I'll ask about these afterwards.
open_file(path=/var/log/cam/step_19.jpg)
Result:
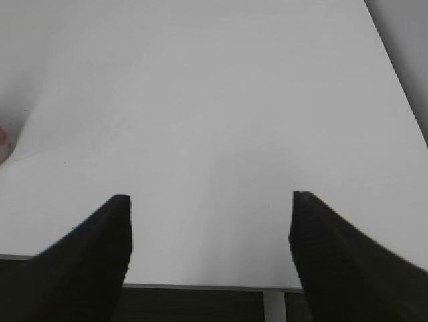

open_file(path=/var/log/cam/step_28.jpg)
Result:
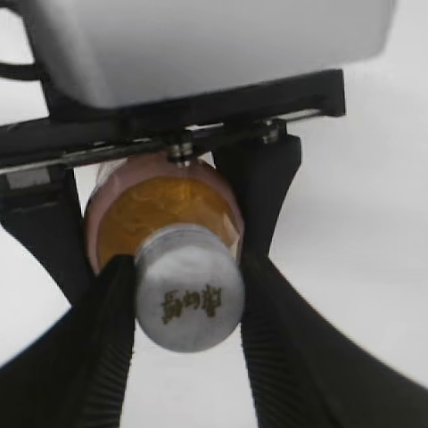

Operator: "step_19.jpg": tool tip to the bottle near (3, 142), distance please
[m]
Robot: Something like 0.397 m.
